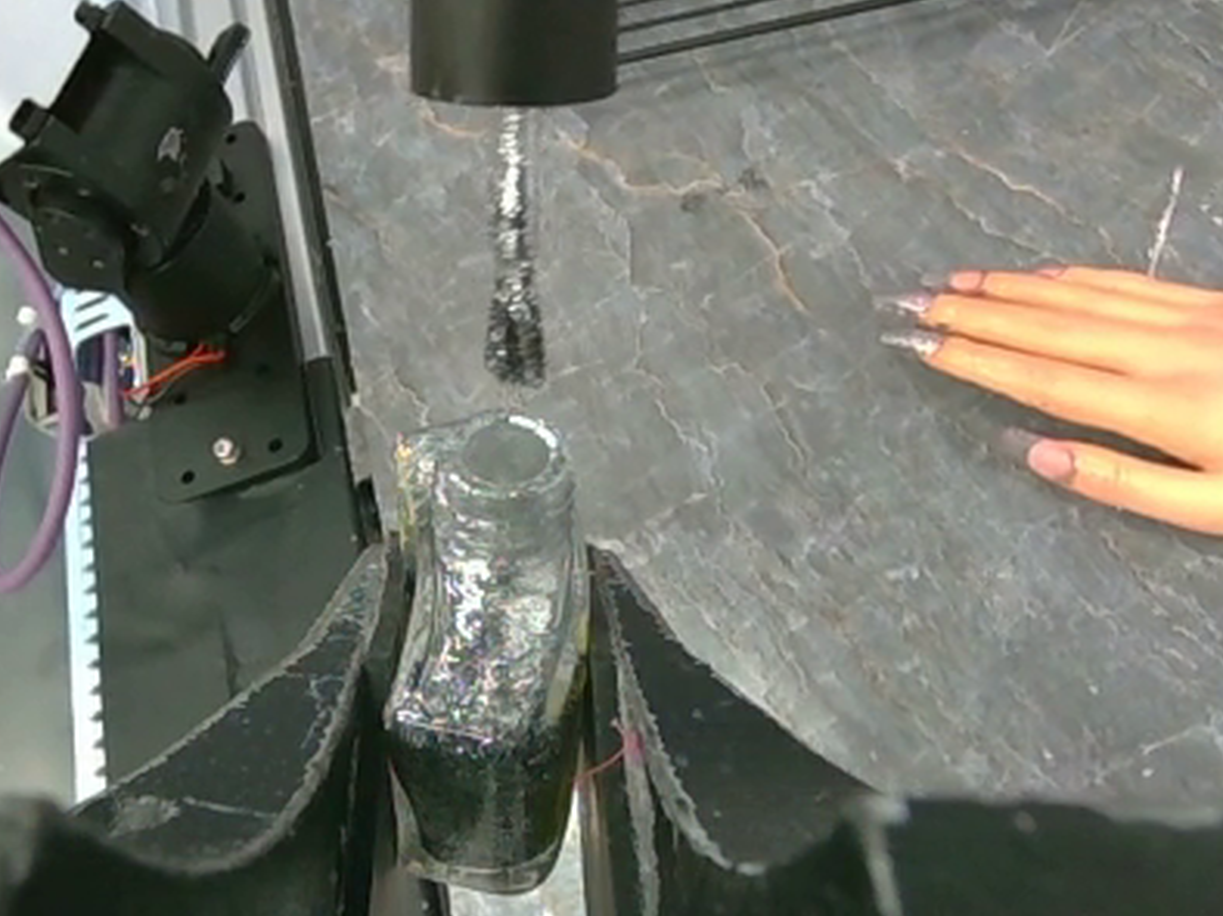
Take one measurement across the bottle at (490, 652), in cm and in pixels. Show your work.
Real size: about 1.6 cm
Endpoints: (404, 648), (581, 657)
Size in pixels = sqrt((581 - 404)^2 + (657 - 648)^2) = 177 px
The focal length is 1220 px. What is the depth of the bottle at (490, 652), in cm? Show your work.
Distance from the camera = focal length * real size / size in pixels = 1220 * 1.6 / 177 = 11.0 cm
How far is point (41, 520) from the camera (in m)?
0.496
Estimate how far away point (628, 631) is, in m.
0.111
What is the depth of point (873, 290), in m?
0.467
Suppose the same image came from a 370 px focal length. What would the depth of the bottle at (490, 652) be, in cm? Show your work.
Distance from the camera = focal length * real size / size in pixels = 370 * 1.6 / 177 = 3.3 cm
